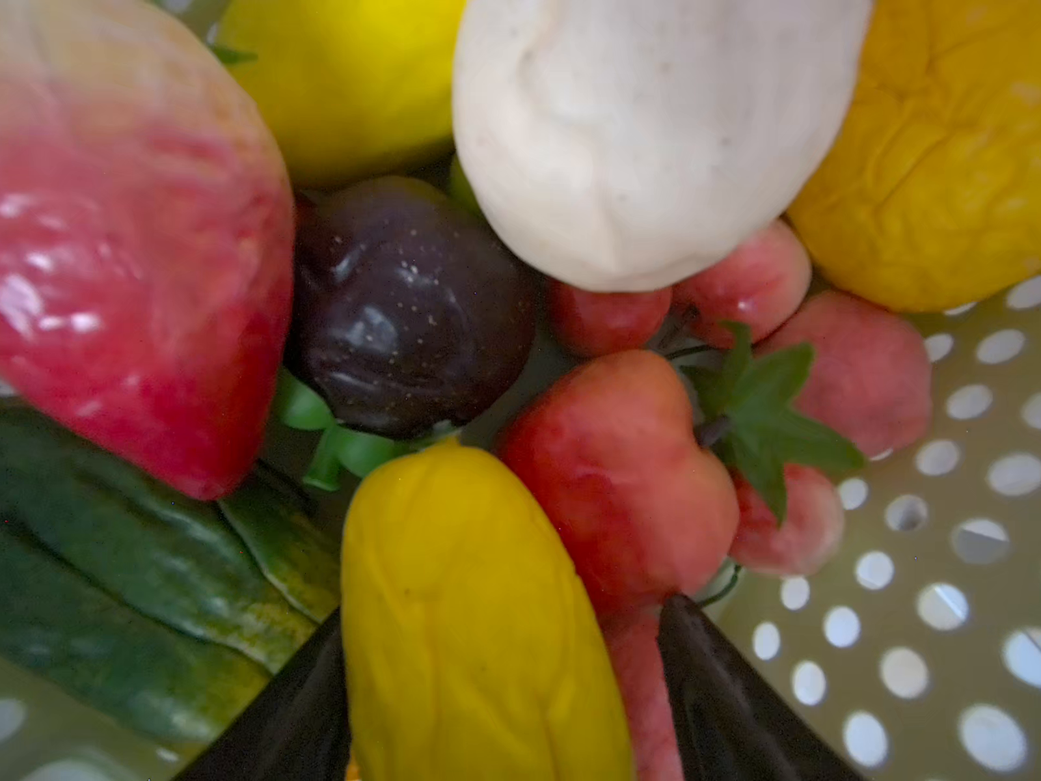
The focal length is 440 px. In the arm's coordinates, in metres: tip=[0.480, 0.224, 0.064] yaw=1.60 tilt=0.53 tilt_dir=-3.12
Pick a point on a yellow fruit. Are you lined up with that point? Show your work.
Yellow fruit: at (991, 158)
Going straight down, the gripper lands at: (508, 622)
Offset right in the image ≈ 0.089 m
Offset up in the image ≈ 0.084 m
Image right, in the arm's axes = (cos(yaw), sin(yaw)) = (cos(1.60), sin(1.60)) = (-0.029, 1.000)
Image up, in the arm's axes = (-sin(yaw), cos(yaw)) = (-1.000, -0.029)
Move = offset right · image right + offset up · image up = 0.089 · (-0.029, 1.000) + 0.084 · (-1.000, -0.029) = (-0.087, 0.087) m
Goal = tip + move = (0.480, 0.224) + (-0.087, 0.087) = (0.393, 0.311) m
Distance to move = √((-0.087)² + 0.087²) = 0.123 m
Lined up (within 0.02 m)? 0.123 ≥ 0.02, so no
